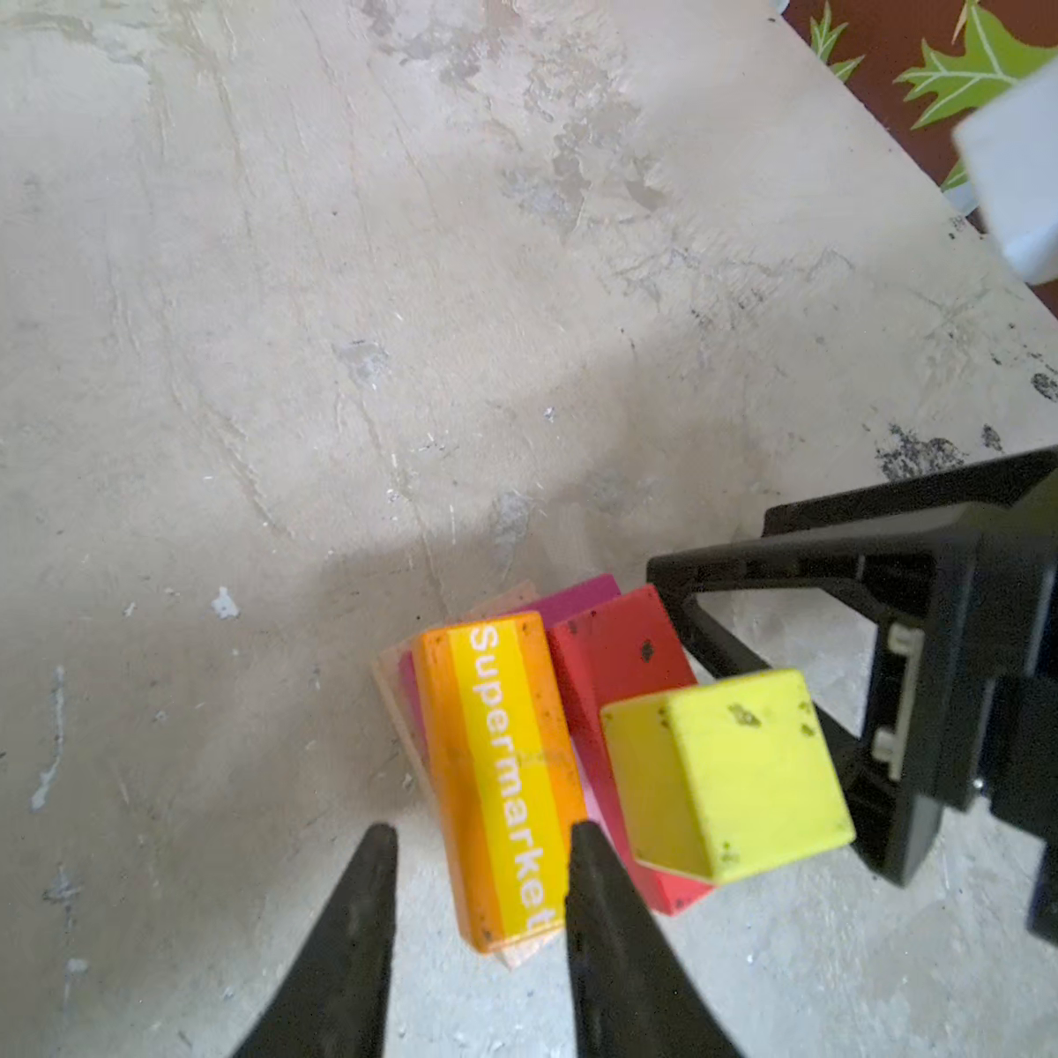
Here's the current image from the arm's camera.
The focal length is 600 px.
Q: Seen from the camera, which direction should I sweep my arm to get from the orange block at 496,778 over to the lime cube at 730,778: left or right?
A: Right.
Q: If the lime cube at 730,778 were nudged slightly to the left in the image, would the gap between it and the orange block at 496,778 in the photo shrink?
A: Yes.
